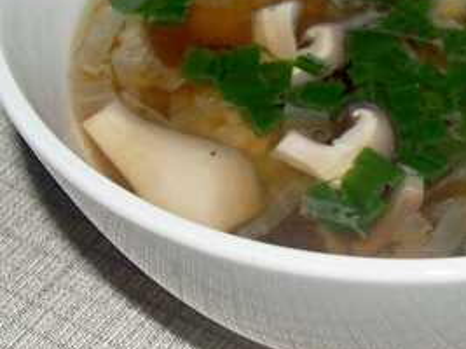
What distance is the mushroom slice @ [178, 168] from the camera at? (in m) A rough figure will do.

About 0.33 m.

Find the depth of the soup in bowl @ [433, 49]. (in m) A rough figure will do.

Roughly 0.35 m from the viewpoint.

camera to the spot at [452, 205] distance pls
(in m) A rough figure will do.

0.33 m.

